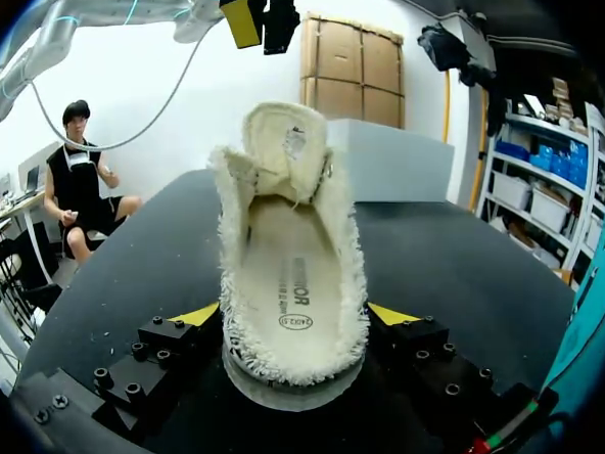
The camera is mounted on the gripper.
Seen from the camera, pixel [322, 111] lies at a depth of 1.29 metres.
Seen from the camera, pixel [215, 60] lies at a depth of 1.07 metres.
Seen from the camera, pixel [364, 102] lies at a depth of 1.32 metres.
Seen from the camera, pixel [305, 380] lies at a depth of 0.06 metres.
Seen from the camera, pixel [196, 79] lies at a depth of 1.10 metres.
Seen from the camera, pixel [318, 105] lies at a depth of 1.27 metres.
